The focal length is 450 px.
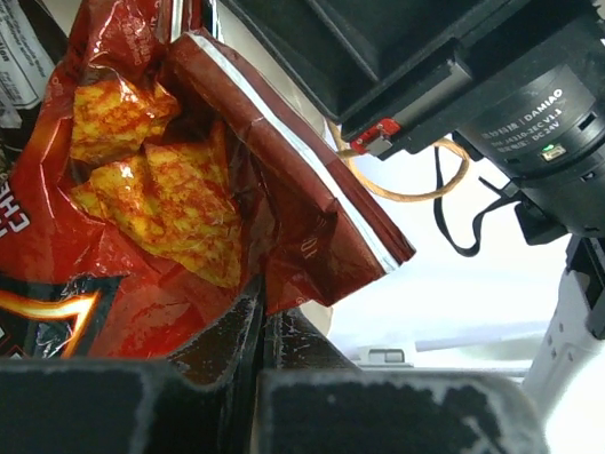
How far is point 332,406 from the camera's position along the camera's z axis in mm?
32

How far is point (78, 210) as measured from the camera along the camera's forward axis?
0.169 meters

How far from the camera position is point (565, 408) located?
306 millimetres

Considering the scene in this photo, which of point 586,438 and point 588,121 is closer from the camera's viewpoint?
point 588,121

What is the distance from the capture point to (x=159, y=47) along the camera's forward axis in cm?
15.0

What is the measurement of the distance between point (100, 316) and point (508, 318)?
2.431 ft

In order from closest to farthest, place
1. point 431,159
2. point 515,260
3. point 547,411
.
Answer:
point 547,411 → point 431,159 → point 515,260

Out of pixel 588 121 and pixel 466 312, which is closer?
pixel 588 121

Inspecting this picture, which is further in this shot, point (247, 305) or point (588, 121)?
point (588, 121)

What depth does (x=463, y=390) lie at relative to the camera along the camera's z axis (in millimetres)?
33

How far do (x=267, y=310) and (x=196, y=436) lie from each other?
0.060 m

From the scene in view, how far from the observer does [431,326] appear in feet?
2.571

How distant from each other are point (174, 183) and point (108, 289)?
52 millimetres

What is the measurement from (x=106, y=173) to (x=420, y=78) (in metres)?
0.114

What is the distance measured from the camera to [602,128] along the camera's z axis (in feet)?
0.550

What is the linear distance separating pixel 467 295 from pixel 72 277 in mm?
668

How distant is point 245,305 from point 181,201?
0.202 feet

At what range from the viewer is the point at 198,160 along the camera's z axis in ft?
0.498

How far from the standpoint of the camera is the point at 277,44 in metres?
0.162

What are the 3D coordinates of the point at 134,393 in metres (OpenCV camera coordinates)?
(-0.012, 0.012, 0.032)

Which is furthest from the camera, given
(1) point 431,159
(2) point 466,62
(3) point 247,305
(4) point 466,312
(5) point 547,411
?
(4) point 466,312

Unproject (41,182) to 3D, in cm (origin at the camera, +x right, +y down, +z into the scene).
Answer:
(-9.9, -1.7, 16.6)

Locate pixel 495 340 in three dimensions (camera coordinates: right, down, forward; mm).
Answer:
(345, 202, 805)
